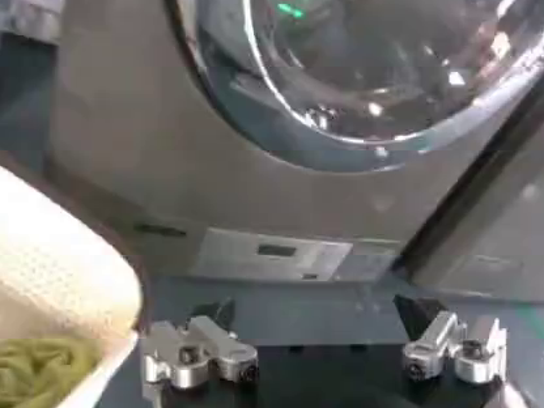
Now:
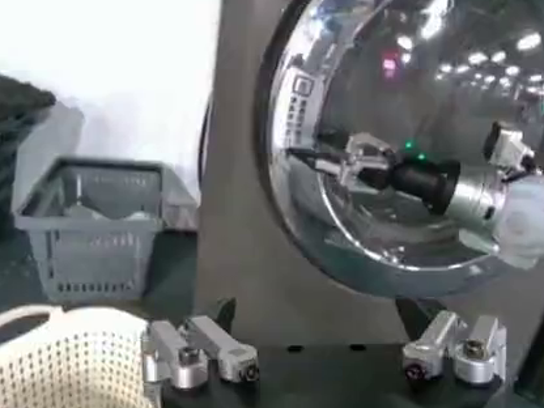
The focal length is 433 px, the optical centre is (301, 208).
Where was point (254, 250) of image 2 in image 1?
[143, 79]
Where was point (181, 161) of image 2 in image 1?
out of view
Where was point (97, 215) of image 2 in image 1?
out of view
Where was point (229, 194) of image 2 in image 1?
out of view
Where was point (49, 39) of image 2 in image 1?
out of view
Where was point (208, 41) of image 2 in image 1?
out of view
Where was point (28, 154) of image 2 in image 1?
out of view
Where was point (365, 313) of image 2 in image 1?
[270, 178]
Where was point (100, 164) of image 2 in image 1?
out of view
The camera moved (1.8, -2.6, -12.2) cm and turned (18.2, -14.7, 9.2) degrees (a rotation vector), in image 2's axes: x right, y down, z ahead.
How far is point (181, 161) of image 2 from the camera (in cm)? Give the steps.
In image 1: out of view, so can't triangulate
Depth by eye: about 119.7 cm
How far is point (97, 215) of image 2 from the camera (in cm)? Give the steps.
In image 1: out of view, so can't triangulate
Depth by eye: about 113.4 cm
